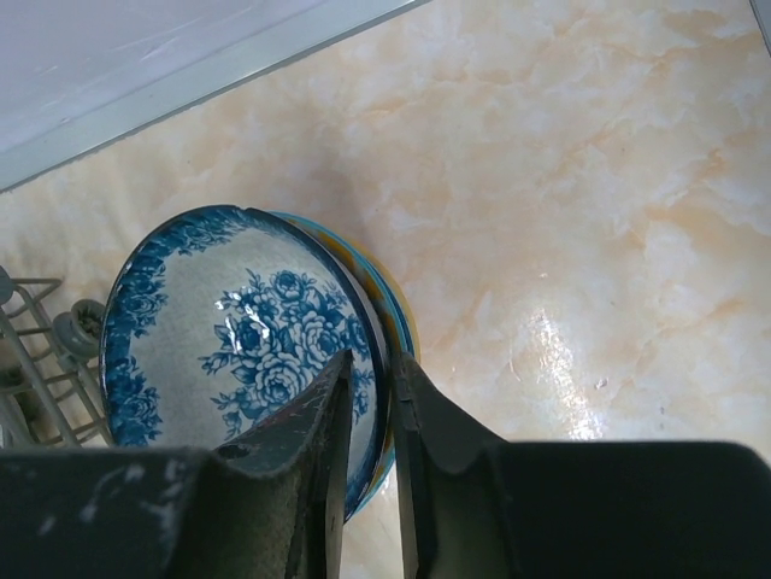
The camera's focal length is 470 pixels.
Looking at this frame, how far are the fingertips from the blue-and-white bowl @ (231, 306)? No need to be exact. approximately 7 centimetres
